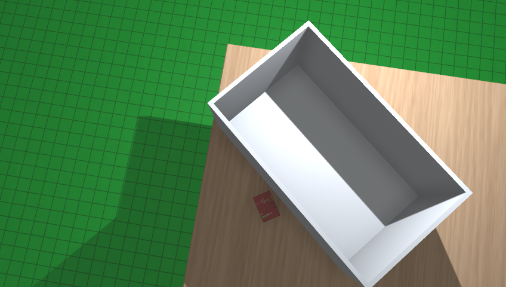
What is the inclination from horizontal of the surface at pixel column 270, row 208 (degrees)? 0°.
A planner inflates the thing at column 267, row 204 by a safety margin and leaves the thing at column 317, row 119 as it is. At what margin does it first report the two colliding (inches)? 0.3 inches.
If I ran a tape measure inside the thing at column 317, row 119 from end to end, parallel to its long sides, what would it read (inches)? 15.7 inches.
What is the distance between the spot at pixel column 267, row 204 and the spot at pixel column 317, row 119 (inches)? 8.8 inches.
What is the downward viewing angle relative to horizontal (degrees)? 80°.
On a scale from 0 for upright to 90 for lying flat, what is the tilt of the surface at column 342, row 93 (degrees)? 0°.
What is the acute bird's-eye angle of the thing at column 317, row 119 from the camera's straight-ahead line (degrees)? 36°.
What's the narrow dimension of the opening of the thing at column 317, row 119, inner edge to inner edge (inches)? 8.9 inches.
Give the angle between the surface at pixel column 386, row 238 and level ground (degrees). 90°.
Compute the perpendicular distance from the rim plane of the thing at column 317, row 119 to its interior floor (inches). 7.3 inches.
